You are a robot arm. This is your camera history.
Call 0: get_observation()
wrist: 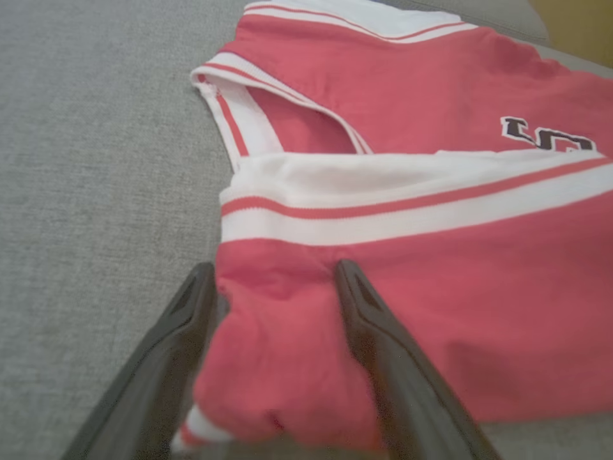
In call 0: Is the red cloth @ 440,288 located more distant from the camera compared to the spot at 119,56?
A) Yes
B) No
B)
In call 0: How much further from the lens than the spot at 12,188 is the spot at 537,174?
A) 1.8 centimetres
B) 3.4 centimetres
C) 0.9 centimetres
B)
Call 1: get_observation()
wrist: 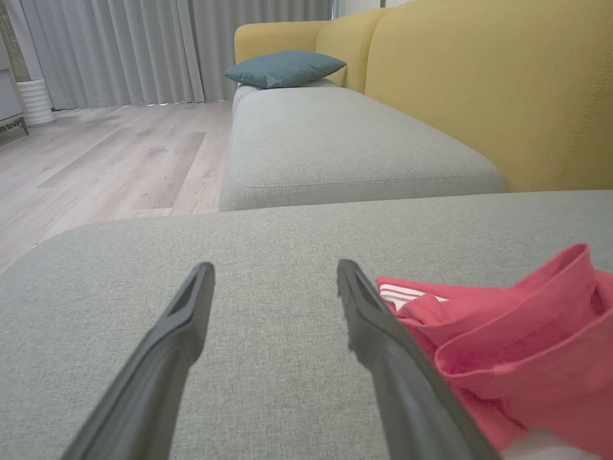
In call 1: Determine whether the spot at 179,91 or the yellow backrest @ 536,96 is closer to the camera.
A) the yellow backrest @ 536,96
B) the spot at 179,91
A)
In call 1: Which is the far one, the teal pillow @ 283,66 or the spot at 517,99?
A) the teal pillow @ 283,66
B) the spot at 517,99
A)
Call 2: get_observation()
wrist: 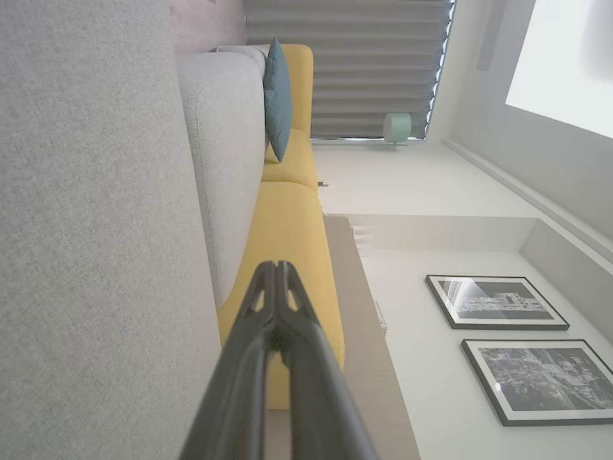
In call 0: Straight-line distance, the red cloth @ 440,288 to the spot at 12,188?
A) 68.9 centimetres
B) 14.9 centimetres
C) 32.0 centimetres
B)
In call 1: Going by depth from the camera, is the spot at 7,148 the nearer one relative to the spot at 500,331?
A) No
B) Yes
A)
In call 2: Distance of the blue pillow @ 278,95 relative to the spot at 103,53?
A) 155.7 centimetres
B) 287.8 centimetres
A)
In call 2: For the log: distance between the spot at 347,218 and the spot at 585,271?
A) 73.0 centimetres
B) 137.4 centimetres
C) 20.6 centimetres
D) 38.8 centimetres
B)
